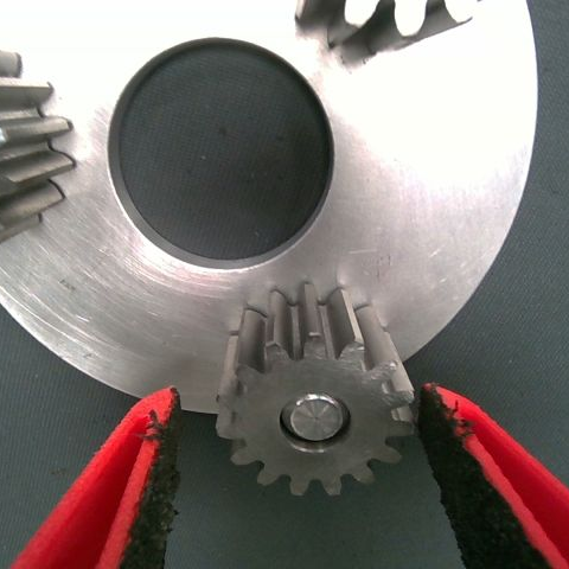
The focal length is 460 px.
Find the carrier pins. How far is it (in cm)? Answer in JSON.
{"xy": [308, 417], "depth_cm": 9.1}
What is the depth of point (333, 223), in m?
0.108
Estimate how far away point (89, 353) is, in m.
0.124
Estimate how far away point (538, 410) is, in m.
0.134
